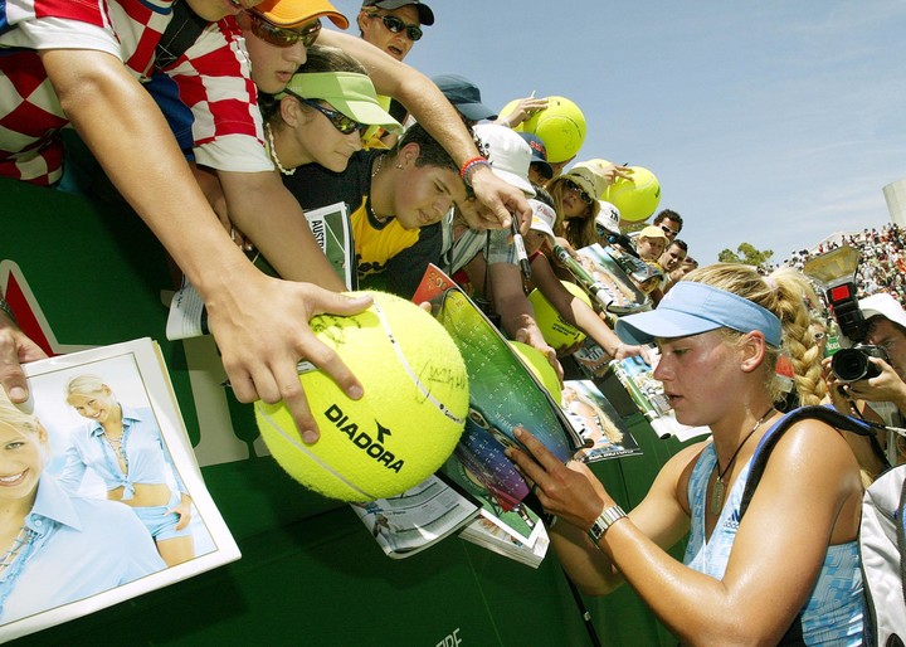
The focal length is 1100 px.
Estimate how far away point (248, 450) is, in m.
1.371
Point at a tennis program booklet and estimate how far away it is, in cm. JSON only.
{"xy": [482, 442], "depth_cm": 137.3}
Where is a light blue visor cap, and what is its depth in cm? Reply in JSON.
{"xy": [699, 316], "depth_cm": 160.1}
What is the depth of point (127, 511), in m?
1.075
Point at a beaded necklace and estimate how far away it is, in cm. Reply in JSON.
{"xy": [722, 472], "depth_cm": 163.4}
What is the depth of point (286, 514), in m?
1.374
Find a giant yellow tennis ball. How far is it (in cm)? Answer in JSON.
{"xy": [386, 408], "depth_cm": 109.8}
